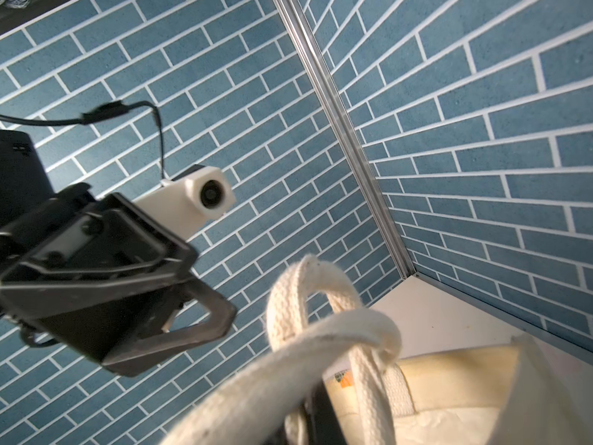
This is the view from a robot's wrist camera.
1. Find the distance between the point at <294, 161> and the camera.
The scene depth at the point at <294, 161> is 23.8 inches.
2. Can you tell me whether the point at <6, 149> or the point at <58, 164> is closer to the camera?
Between the point at <6, 149> and the point at <58, 164>, the one closer to the camera is the point at <6, 149>.
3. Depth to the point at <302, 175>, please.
The depth of the point at <302, 175> is 24.2 inches.
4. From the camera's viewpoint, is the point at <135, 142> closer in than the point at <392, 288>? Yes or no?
Yes.
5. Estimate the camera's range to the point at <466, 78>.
The point at <466, 78> is at a depth of 12.8 inches.
